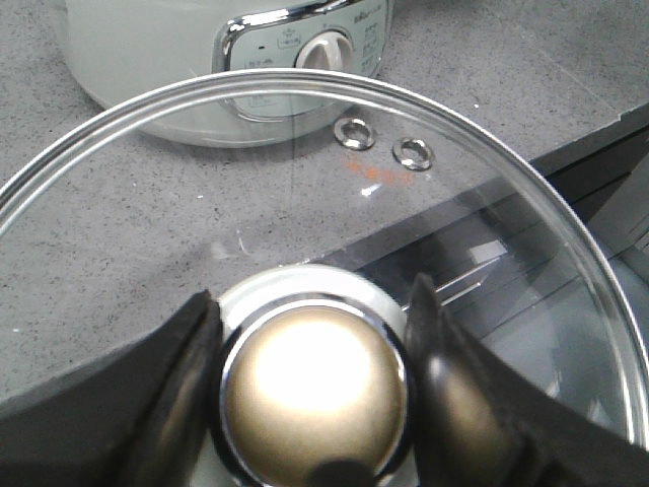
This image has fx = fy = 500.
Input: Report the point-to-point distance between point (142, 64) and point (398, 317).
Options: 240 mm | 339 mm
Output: 240 mm
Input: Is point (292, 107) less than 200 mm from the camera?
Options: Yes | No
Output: No
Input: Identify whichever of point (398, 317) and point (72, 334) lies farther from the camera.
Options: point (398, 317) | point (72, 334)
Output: point (72, 334)
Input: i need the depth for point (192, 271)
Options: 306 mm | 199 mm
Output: 306 mm
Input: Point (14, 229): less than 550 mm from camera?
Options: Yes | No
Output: Yes
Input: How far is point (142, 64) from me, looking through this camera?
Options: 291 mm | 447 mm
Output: 291 mm
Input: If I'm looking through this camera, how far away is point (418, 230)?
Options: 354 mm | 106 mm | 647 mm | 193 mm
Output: 354 mm
